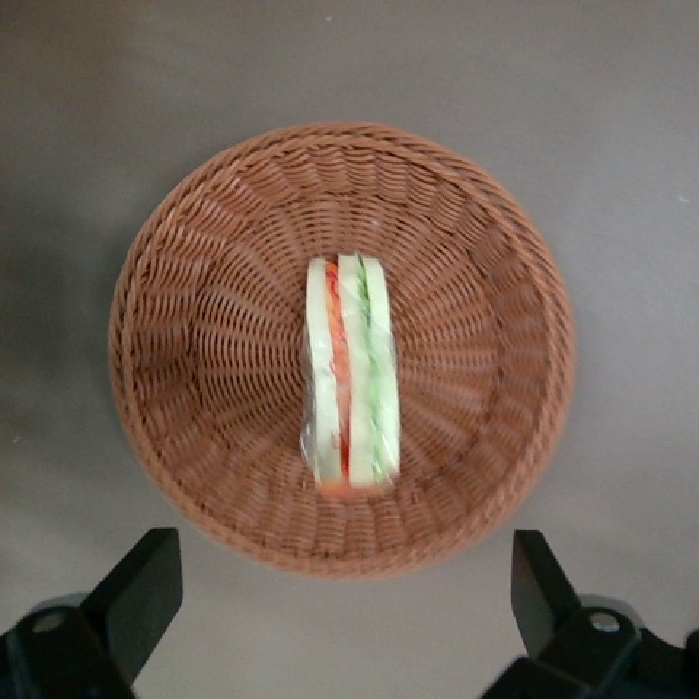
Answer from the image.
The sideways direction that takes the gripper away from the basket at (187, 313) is right.
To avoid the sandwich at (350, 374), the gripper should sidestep right.
